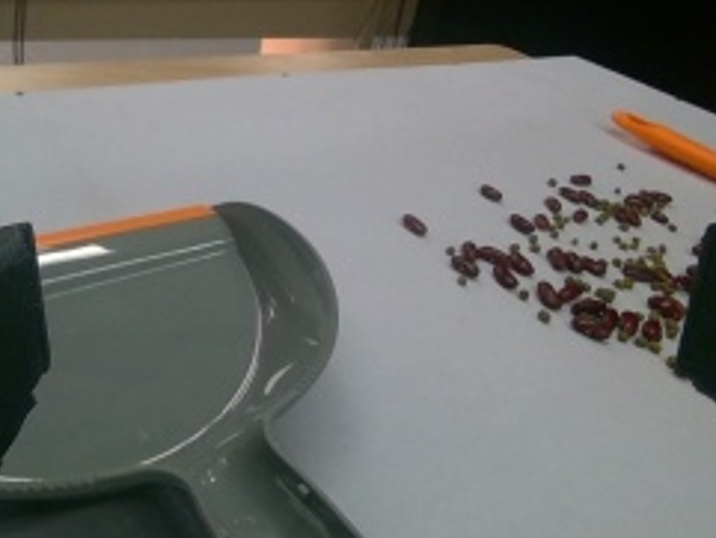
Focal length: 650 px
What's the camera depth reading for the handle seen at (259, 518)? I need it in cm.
15.0cm
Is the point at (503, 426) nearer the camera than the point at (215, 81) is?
Yep
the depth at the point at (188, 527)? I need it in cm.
17.3cm
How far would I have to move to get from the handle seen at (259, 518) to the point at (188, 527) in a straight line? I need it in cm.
3.5cm
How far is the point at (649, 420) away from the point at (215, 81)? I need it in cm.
34.5cm
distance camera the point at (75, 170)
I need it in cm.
30.9cm
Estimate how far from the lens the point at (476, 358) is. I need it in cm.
26.3cm
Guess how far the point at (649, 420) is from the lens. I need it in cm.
25.6cm
